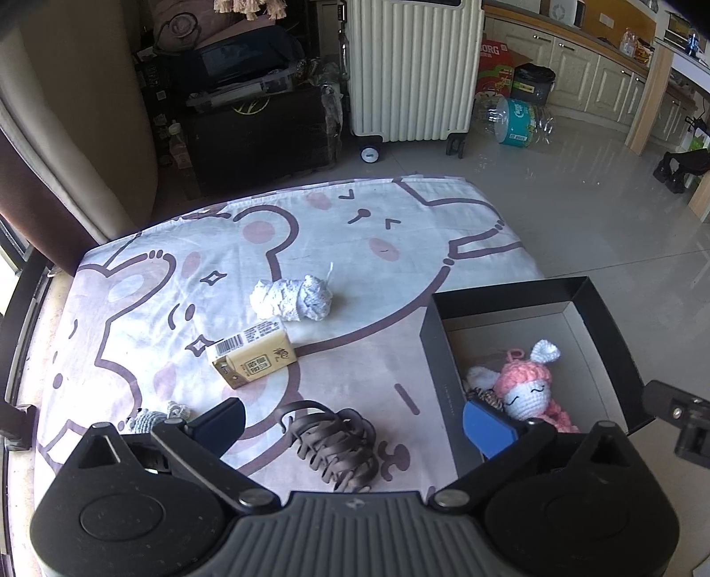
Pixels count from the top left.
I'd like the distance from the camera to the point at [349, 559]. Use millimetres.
42 mm from the camera.
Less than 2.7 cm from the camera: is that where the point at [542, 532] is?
no
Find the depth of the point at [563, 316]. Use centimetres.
Somewhere near 35.1 cm.
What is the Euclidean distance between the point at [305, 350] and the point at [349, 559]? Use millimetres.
It's about 298 mm.
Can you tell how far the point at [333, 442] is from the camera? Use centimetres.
That's 23.4 cm.
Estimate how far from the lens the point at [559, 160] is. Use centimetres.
91.8 cm.
